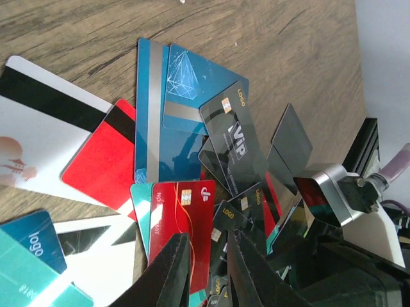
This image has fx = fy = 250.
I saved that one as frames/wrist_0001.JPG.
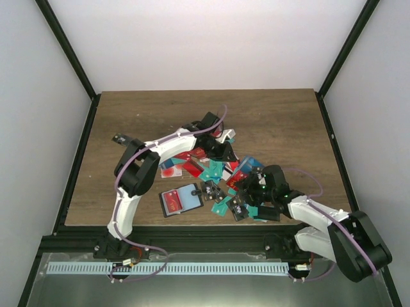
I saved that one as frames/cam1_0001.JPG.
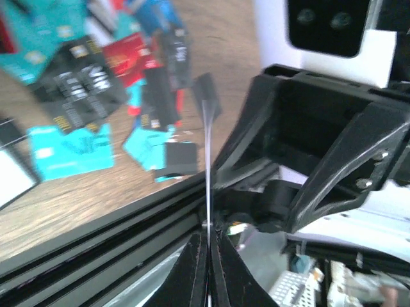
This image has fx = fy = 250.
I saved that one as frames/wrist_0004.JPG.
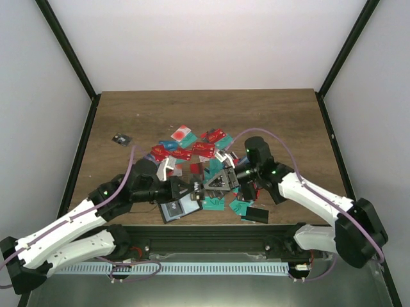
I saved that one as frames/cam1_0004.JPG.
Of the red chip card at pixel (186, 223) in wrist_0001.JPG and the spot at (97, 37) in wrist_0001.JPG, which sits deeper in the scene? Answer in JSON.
{"value": "red chip card at pixel (186, 223) in wrist_0001.JPG"}

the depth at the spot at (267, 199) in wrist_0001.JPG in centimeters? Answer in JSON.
{"value_cm": 25.4}

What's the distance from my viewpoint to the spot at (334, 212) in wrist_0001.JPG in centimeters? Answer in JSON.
{"value_cm": 16.8}

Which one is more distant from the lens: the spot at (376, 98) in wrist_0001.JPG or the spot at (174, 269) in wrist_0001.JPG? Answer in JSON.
{"value": "spot at (376, 98) in wrist_0001.JPG"}

